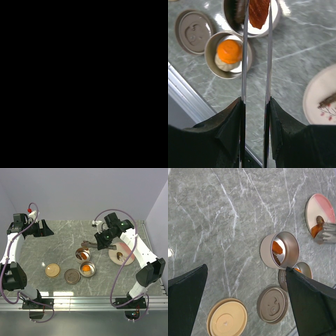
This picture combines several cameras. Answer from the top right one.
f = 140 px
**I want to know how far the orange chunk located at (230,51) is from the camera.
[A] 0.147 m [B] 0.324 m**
B

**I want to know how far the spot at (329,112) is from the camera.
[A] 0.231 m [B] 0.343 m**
B

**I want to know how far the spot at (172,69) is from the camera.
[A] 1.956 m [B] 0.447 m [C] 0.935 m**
B

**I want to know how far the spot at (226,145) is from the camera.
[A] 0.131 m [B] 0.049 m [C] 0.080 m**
C

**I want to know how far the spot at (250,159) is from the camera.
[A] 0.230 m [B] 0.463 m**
B

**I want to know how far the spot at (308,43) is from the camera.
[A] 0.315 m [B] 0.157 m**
A

